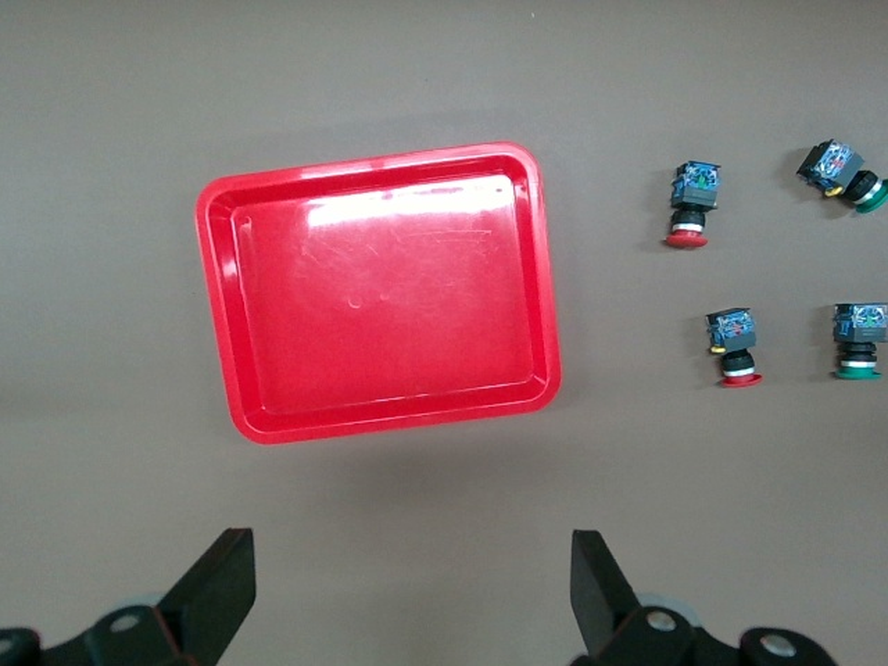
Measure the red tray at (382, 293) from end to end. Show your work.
Physical size ≈ 32.9 cm
Edges: (212, 315), (550, 272)
Apparent size = √((550 - 212)² + (315 - 272)²) = 341 px
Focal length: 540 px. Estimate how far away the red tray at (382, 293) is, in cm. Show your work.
Depth = focal length × physical size / apparent size = 540 × 32.9 / 341 = 52.1 cm
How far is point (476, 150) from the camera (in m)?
0.51
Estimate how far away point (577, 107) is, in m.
0.53
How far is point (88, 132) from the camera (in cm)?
52.1
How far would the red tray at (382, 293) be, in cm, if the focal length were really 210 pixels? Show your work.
Depth = focal length × physical size / apparent size = 210 × 32.9 / 341 = 20.3 cm
